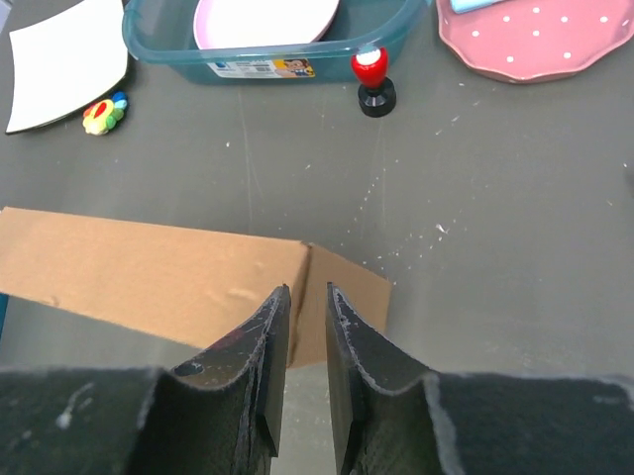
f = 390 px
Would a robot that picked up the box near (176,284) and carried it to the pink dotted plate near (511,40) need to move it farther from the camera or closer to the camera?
farther
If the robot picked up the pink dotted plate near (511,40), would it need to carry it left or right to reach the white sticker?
left
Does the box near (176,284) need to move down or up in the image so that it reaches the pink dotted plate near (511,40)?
up
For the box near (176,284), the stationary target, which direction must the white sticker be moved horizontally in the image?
left
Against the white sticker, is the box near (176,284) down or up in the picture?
down
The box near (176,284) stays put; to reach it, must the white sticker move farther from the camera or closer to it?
closer
